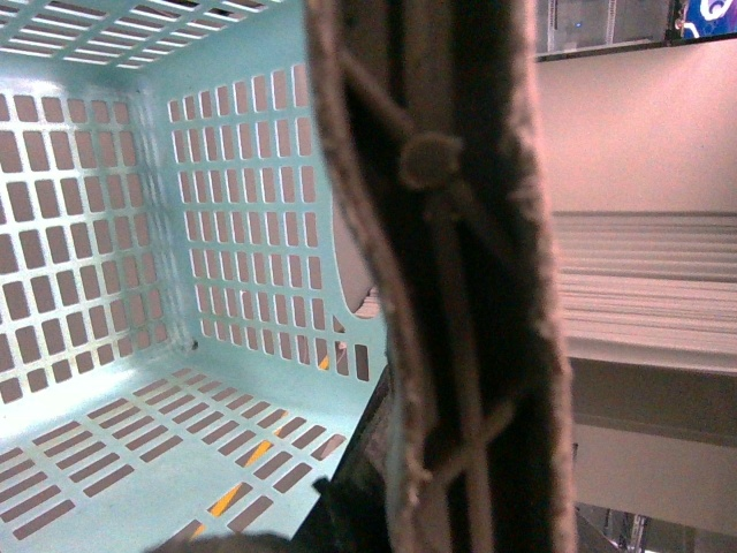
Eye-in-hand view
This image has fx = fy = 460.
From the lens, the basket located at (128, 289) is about 31.4 centimetres away.
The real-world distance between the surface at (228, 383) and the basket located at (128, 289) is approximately 9.4 centimetres.
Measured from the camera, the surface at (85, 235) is 28.6 centimetres away.
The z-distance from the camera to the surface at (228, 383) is 31.8 centimetres.
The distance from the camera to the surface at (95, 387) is 30.2 centimetres.
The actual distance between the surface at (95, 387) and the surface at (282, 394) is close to 12.5 centimetres.
